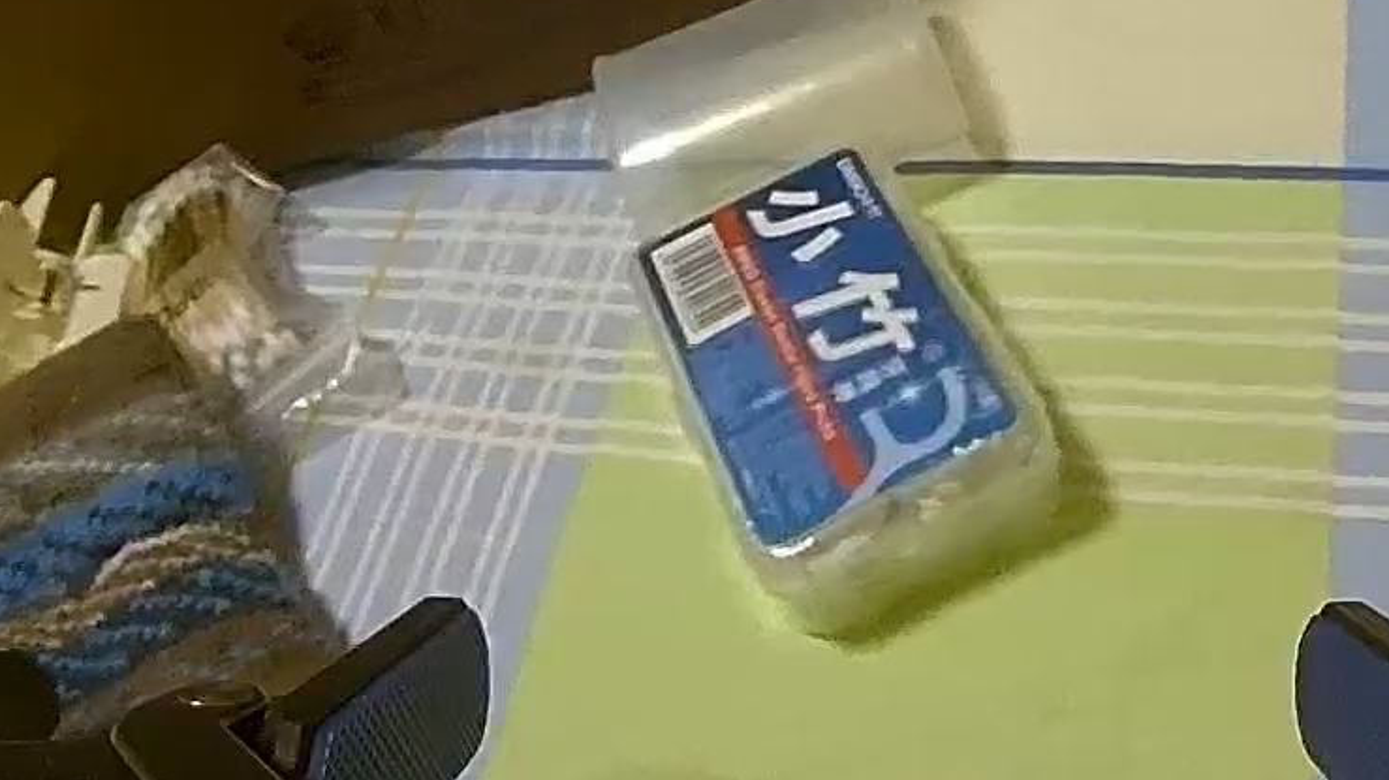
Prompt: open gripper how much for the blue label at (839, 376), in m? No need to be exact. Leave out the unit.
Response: 0.05

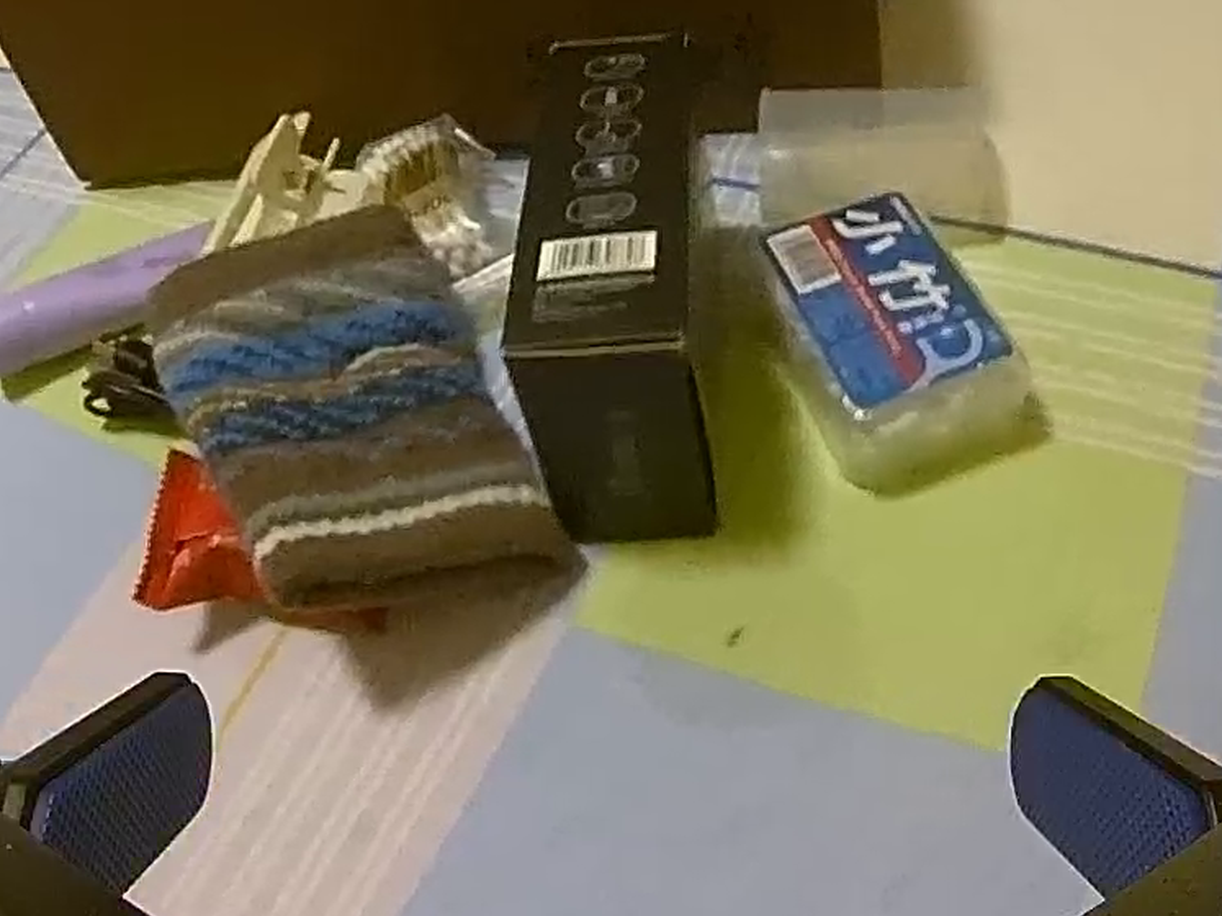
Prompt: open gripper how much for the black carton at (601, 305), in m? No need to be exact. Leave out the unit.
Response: 0.04

